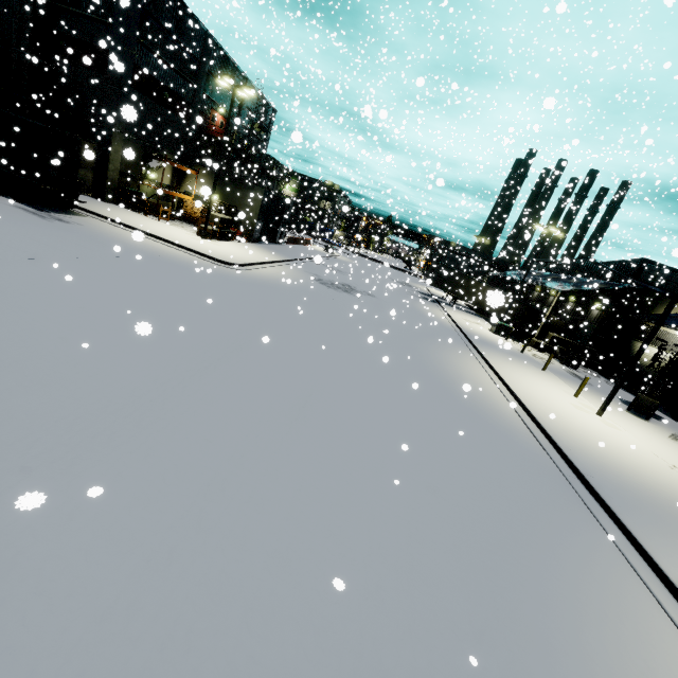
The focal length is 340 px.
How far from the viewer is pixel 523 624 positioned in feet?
15.4

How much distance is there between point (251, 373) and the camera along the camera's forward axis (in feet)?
28.6

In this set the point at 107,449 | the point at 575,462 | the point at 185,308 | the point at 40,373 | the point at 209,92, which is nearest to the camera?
the point at 107,449

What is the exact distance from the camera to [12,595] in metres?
3.16

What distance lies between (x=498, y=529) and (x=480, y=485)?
121 centimetres

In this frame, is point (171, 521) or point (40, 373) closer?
point (171, 521)

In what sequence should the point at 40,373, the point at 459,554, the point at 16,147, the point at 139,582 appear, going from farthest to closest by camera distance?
1. the point at 16,147
2. the point at 40,373
3. the point at 459,554
4. the point at 139,582

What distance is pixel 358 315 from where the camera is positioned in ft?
64.3

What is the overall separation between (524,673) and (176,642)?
4041mm

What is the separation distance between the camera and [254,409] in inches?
287

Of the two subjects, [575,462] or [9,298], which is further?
[575,462]

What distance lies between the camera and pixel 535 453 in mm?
10078

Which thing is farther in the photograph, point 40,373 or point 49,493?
point 40,373

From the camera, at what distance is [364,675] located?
352 cm

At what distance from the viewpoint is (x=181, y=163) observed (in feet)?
94.5

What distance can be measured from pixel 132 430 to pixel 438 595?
5.22 m

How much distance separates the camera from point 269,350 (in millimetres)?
10523

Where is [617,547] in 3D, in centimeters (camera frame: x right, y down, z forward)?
(582, 436, 710)

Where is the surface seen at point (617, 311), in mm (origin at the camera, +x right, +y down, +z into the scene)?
(25366, -2464, 30922)

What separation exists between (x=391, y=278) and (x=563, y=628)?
49323 millimetres

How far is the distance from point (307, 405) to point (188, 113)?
3235 cm

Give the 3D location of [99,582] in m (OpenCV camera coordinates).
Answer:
(-2.46, 2.50, 3.48)

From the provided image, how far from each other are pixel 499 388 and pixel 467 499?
950 cm
